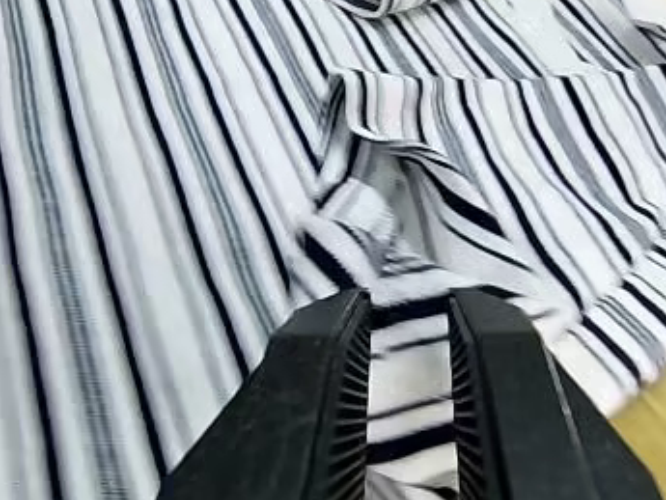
Estimate depth: the spot at column 512, row 400. Use cm.
6.3
the depth at the spot at column 105, row 265, in cm?
14.1
Estimate the distance from the camera to the spot at column 221, row 116. Use cm.
17.0
